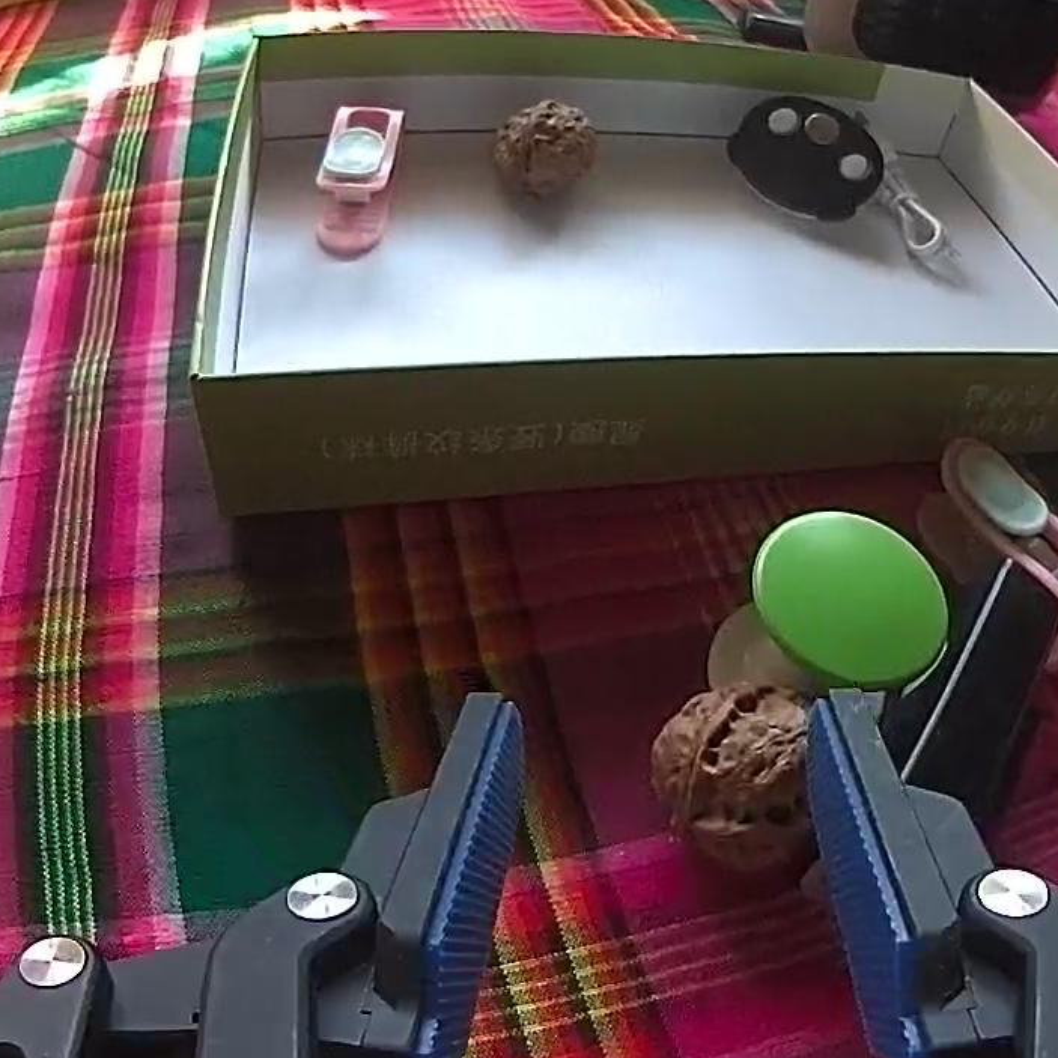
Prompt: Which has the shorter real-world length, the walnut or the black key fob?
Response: walnut

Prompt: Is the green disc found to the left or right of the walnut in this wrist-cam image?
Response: right

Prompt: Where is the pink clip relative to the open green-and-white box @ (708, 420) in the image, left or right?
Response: left

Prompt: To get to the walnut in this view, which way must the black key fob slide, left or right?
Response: left

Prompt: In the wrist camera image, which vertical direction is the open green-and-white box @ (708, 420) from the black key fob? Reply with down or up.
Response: down

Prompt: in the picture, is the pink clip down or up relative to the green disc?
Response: up

